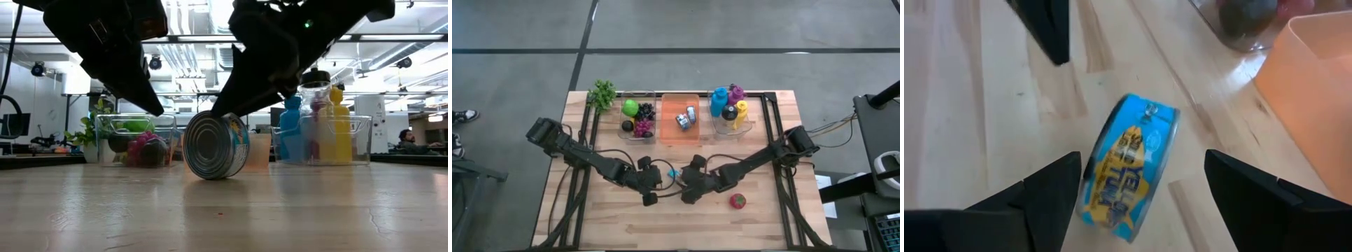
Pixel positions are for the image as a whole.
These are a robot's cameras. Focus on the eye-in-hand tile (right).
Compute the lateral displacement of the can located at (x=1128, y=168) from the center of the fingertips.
0.4 inches to the left.
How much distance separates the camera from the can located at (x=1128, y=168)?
Its depth is about 4.0 inches.
